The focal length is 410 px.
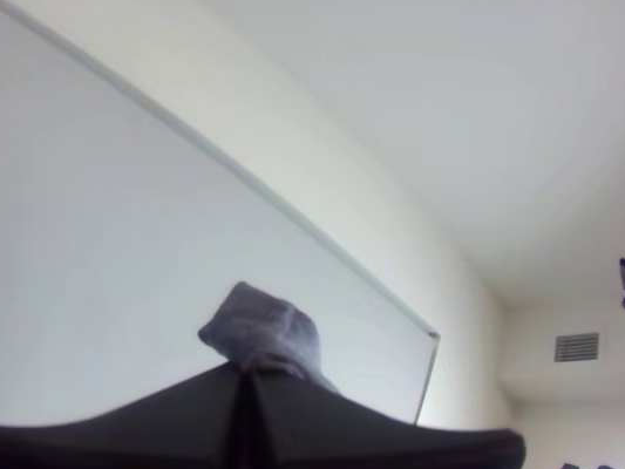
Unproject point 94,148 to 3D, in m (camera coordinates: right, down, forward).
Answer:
(-0.470, -0.199, 0.782)

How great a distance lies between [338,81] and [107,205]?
75.9 cm

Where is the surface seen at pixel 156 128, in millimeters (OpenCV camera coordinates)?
(-361, -258, 885)

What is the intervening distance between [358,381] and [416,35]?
3.228 ft

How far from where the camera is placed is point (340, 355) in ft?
3.611

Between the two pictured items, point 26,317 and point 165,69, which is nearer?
point 26,317

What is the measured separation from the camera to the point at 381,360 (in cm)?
120.5

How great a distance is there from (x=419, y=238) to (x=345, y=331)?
19.14 inches

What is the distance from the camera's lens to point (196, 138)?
3.094 feet

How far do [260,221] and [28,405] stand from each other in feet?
2.273

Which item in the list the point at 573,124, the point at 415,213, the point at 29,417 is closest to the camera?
the point at 29,417

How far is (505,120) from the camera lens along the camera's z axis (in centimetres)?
109.1

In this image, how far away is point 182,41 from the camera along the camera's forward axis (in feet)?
3.198

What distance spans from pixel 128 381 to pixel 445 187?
1162 mm

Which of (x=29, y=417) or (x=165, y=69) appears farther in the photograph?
(x=165, y=69)

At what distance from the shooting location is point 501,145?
116.7cm

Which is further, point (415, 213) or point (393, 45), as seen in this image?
point (415, 213)

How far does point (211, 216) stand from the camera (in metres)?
0.932

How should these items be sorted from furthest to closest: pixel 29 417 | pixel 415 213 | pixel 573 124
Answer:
pixel 415 213 → pixel 573 124 → pixel 29 417

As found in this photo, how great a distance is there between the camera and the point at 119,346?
73.0 centimetres

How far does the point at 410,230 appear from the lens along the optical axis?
1399 mm

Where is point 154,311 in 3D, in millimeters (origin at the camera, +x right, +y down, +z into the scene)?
(-332, 162, 797)

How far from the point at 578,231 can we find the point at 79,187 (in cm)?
161.8
